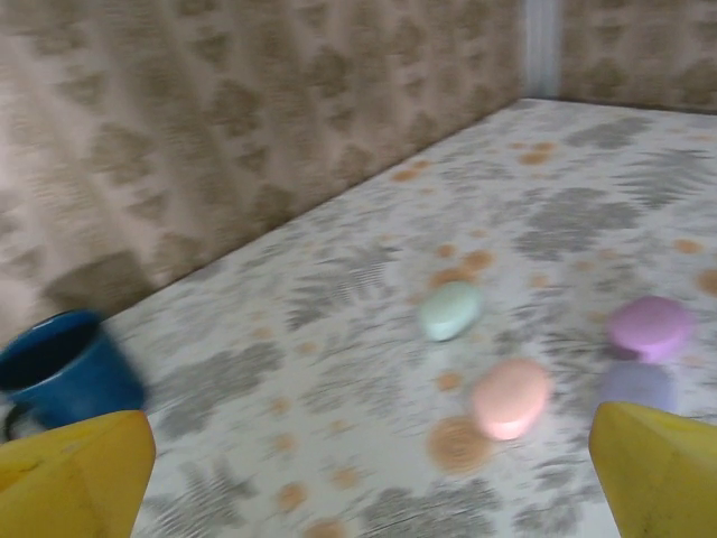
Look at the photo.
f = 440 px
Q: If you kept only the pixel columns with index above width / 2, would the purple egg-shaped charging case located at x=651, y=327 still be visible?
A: Yes
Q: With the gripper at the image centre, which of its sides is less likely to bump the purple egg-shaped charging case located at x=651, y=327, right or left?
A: Left
